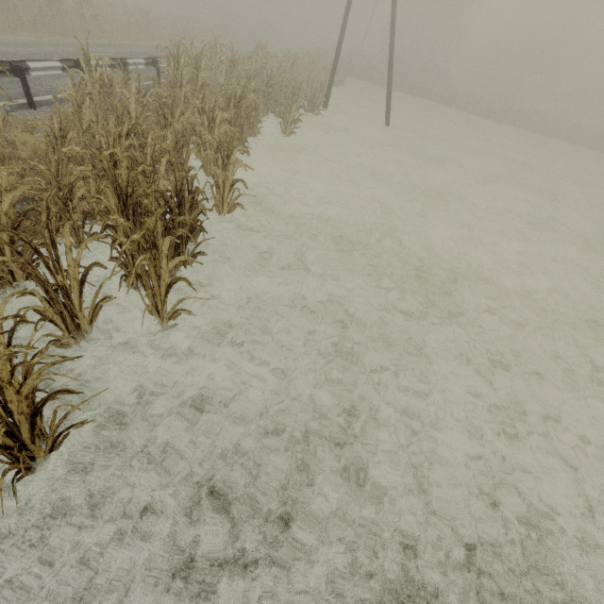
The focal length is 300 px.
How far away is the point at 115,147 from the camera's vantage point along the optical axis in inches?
154

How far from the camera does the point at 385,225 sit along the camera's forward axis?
817 centimetres

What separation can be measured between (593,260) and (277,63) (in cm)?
2169

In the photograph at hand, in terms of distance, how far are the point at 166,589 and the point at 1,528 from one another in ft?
4.51

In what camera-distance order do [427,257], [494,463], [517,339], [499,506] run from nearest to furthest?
[499,506], [494,463], [517,339], [427,257]

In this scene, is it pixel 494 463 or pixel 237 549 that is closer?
pixel 237 549

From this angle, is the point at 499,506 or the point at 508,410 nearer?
the point at 499,506

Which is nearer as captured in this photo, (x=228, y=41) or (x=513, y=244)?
(x=513, y=244)

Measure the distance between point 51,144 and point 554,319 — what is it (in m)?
9.81

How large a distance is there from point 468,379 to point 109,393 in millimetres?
4825

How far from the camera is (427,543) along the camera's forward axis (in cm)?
289

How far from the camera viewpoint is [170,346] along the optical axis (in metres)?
3.89

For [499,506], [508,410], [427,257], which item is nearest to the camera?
[499,506]

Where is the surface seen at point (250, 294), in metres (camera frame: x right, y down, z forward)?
(-0.84, -0.12, 4.95)

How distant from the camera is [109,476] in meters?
2.75

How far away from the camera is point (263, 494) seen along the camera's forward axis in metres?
2.90

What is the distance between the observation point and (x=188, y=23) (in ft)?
96.2

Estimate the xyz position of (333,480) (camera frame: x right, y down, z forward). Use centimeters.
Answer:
(33, 185, 312)

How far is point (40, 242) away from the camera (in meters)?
3.64
